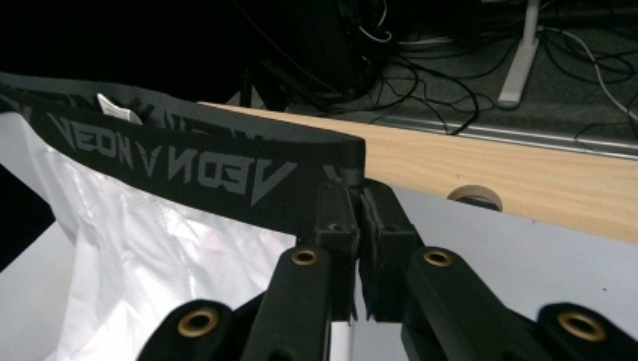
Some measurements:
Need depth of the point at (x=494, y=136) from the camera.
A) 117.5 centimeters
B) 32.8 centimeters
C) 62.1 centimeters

A

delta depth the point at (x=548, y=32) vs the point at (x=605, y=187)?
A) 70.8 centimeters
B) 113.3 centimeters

B

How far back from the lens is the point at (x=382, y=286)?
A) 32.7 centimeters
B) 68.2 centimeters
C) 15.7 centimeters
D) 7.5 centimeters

D

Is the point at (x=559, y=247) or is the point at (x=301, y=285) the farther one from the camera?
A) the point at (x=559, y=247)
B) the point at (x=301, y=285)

A

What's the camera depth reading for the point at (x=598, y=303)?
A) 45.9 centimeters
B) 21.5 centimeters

B

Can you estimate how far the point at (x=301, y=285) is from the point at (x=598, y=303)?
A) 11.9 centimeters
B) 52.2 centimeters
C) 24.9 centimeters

C

